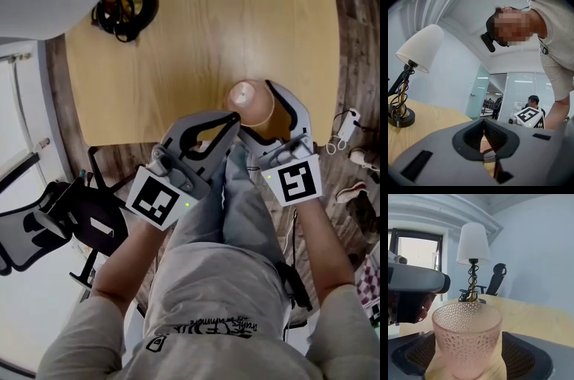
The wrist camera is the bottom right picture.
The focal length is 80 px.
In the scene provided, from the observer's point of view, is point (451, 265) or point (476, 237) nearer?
point (476, 237)

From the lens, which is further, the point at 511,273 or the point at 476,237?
the point at 511,273

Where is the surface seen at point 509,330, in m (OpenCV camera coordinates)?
(0.082, 0.118, 0.207)

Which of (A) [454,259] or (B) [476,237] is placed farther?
(A) [454,259]

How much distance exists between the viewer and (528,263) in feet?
4.322

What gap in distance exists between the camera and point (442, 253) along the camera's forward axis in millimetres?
1408

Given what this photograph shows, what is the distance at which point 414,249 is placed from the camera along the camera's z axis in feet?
3.823

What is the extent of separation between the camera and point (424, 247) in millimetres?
1290

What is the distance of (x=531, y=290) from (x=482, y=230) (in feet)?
4.315

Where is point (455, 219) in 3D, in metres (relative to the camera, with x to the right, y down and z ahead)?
(-0.423, -1.296, 1.269)

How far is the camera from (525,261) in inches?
53.33

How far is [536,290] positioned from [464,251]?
1.354m

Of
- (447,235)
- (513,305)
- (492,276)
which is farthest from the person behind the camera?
(447,235)

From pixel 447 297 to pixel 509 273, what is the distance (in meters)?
1.238

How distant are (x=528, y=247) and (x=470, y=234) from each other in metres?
1.383

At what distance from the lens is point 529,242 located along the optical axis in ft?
4.140

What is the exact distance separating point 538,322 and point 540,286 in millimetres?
1207

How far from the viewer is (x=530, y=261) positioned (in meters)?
1.296

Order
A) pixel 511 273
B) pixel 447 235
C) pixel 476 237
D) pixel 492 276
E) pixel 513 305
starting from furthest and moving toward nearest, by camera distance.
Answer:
1. pixel 511 273
2. pixel 447 235
3. pixel 492 276
4. pixel 513 305
5. pixel 476 237

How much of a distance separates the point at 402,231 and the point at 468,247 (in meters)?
1.579

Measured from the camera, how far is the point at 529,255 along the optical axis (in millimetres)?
1291

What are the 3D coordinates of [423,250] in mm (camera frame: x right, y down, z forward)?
(-1103, -755, 1295)

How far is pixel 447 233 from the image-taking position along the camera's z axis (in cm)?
123.6
